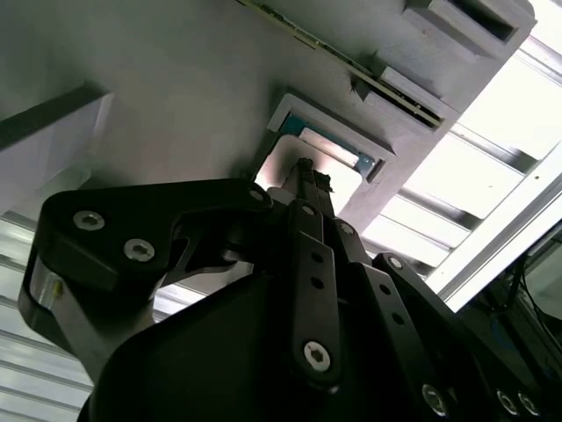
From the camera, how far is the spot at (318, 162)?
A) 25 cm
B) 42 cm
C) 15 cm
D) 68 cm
C)
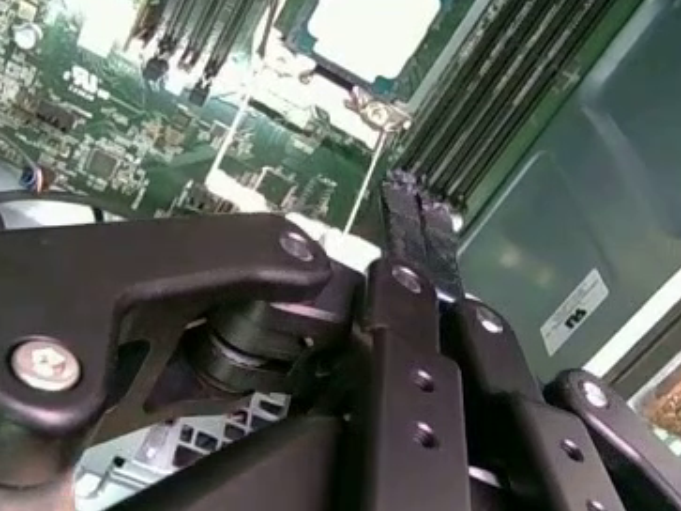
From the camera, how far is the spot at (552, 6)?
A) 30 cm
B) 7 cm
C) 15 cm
A)
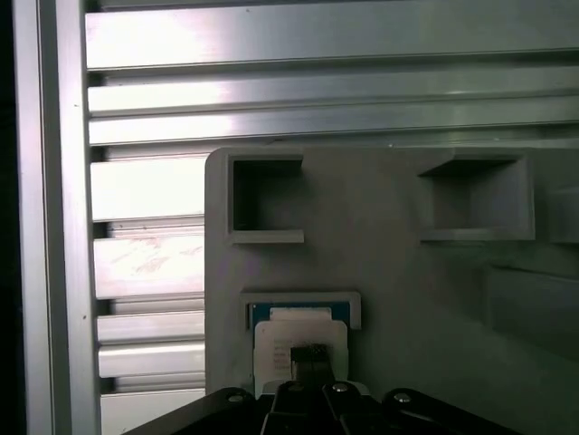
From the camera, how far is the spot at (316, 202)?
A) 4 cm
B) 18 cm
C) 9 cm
B)
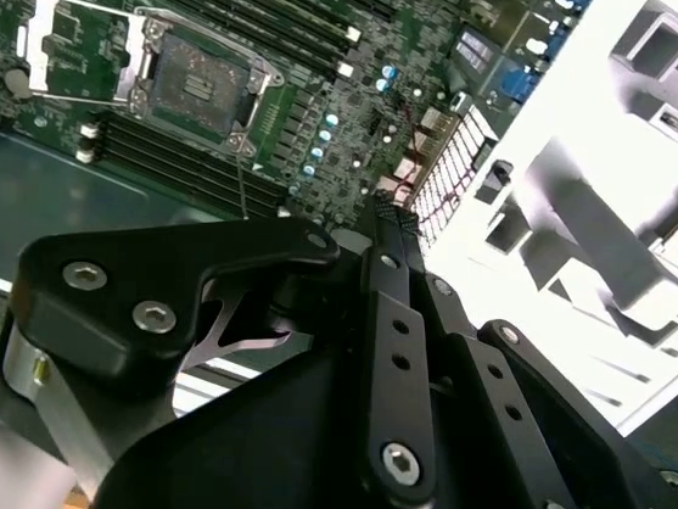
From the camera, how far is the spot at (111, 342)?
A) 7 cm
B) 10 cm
A)
